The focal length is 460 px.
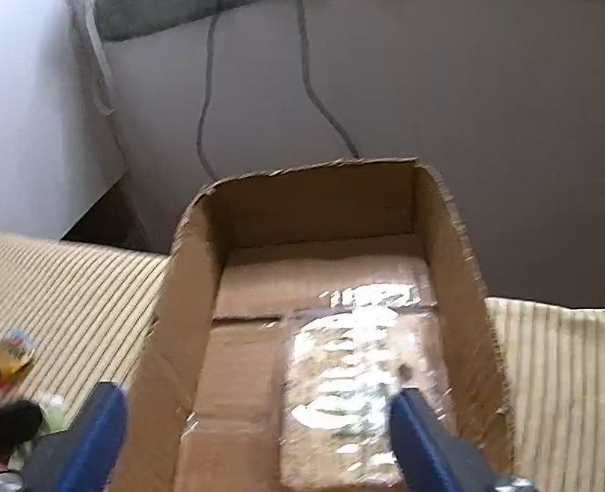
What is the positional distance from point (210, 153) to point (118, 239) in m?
0.307

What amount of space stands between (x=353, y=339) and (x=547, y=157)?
408mm

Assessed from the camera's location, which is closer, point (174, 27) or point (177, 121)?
point (174, 27)

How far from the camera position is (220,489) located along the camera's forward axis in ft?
0.717

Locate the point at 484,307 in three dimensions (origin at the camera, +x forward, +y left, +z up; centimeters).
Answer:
(21.3, -8.9, -2.8)

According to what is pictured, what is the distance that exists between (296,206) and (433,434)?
25.4 centimetres

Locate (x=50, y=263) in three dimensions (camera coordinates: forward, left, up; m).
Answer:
(0.402, 0.244, -0.014)

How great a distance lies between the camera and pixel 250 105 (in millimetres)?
600

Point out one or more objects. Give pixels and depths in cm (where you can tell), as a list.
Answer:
- cardboard box (466, 265)
- wrapped snack block (345, 401): 21.2 cm

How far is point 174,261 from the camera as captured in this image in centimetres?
27.3

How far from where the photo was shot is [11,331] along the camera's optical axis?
0.339 meters

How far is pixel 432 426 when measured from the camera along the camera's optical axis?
9.6 cm

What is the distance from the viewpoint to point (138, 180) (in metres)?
0.778

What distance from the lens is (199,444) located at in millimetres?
240

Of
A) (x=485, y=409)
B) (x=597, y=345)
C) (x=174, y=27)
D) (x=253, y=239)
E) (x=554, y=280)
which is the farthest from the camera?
(x=554, y=280)

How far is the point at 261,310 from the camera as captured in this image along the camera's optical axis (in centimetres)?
30.7

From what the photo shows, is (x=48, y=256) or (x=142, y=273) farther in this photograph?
(x=48, y=256)

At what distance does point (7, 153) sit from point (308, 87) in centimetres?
41.1
